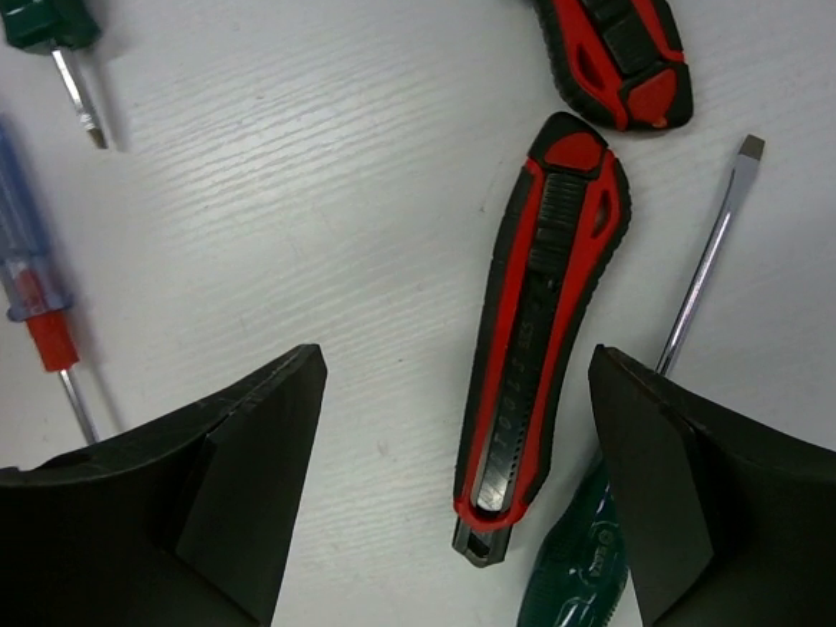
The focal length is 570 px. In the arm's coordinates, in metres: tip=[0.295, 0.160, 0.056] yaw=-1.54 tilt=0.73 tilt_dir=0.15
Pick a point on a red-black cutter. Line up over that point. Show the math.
Red-black cutter: at (538, 355)
Spot straight below the gripper: (473, 317)
Gap right in the picture ~ 0.023 m
Gap up in the picture ~ -0.009 m
Picture right, in the arm's axes = (cos(yaw), sin(yaw)) = (cos(-1.54), sin(-1.54)) = (0.031, -1.000)
Picture up, in the arm's axes = (-sin(yaw), cos(yaw)) = (1.000, 0.031)
Move = gap right * picture right + gap up * picture up = 0.023 * (0.031, -1.000) + (-0.009) * (1.000, 0.031) = (-0.008, -0.023) m
Target = tip + move = (0.295, 0.160) + (-0.008, -0.023) = (0.287, 0.137) m
Distance to move = sqrt((-0.008)**2 + (-0.023)**2) = 0.024 m
Lined up to begin with (within 0.02 m)? 0.024 >= 0.02, so no
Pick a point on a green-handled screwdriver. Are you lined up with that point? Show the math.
Green-handled screwdriver: at (574, 584)
Spot straight below the gripper: (473, 317)
Gap right in the picture ~ 0.035 m
Gap up in the picture ~ -0.088 m
Picture right, in the arm's axes = (cos(yaw), sin(yaw)) = (cos(-1.54), sin(-1.54)) = (0.031, -1.000)
Picture up, in the arm's axes = (-sin(yaw), cos(yaw)) = (1.000, 0.031)
Move = gap right * picture right + gap up * picture up = 0.035 * (0.031, -1.000) + (-0.088) * (1.000, 0.031) = (-0.087, -0.038) m
Target = tip + move = (0.295, 0.160) + (-0.087, -0.038) = (0.208, 0.122) m
Distance to move = sqrt((-0.087)**2 + (-0.038)**2) = 0.095 m
Lined up (within 0.02 m)? 0.095 >= 0.02, so no
